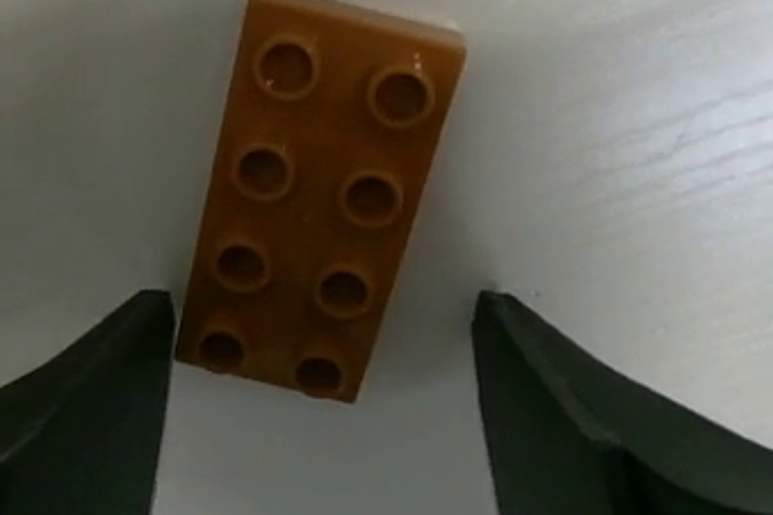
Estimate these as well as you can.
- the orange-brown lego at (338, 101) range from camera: 0.13 m
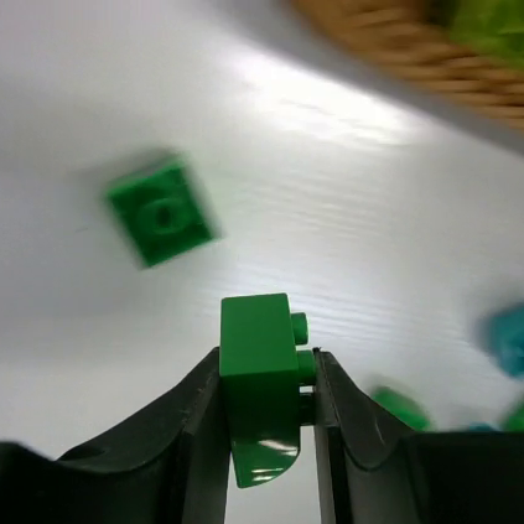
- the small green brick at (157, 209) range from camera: 0.18 m
